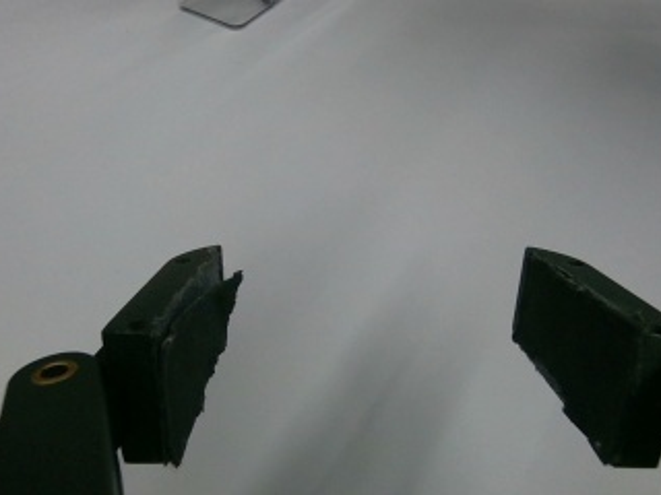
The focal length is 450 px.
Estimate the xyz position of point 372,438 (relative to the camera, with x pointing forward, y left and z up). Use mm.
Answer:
(170, -16, -73)

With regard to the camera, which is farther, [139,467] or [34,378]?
[139,467]

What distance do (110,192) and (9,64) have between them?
0.473 ft

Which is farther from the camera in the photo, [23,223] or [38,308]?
[23,223]

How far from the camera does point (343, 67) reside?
0.973ft

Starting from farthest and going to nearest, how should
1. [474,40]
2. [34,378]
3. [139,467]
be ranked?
[474,40], [139,467], [34,378]

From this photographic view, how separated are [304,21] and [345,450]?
290mm

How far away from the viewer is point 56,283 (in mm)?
203

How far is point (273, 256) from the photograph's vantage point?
0.21 meters

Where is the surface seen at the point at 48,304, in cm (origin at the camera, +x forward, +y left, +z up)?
(19.7, 12.4, -2.5)

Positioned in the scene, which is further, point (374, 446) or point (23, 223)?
point (23, 223)

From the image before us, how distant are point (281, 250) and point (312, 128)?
0.09 meters

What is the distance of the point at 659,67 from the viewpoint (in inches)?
12.03

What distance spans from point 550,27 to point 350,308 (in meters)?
0.28

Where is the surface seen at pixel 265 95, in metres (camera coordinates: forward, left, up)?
(0.278, 0.040, 0.094)

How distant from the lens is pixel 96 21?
0.32 meters

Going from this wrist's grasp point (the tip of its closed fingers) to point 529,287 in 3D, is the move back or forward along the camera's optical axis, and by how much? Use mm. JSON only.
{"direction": "back", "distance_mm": 20}

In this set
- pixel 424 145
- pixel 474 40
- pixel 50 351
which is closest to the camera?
pixel 50 351

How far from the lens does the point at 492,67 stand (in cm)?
30.0

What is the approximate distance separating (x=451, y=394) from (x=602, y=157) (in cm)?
17.3

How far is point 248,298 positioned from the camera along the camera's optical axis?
20.2cm

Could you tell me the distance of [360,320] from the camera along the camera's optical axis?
196 mm

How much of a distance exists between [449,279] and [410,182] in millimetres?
61

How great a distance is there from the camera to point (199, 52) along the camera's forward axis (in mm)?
303

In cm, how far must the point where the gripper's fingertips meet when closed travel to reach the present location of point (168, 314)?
5.4

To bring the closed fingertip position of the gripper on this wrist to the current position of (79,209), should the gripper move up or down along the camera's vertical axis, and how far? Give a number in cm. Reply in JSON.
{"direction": "up", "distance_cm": 2.7}

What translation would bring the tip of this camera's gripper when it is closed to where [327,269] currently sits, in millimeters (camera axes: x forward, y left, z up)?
(97, 12, -3)
